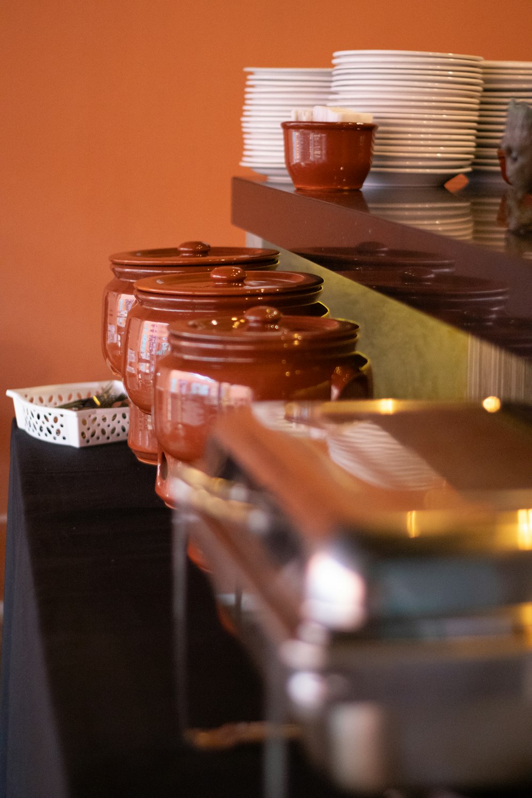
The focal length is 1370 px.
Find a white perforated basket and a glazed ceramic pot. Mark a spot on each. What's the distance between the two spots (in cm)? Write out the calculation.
White perforated basket: at (66, 420), depth ≈ 225.9 cm
Glazed ceramic pot: at (247, 373), depth ≈ 156.2 cm
Gap in the image plane ≈ 31.4 cm
Depth gap = 225.9 - 156.2 = 69.7 cm
Straight-line distance = sqrt(gap in the image plane^2 + depth gap^2) = sqrt(31.4^2 + 69.7^2) = 76.4 cm
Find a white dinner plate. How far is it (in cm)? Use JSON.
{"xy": [410, 73], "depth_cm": 217.5}
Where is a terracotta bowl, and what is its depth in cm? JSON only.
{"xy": [327, 154], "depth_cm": 217.7}
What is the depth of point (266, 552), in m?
1.198
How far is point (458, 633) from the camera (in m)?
1.132
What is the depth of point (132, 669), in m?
1.475
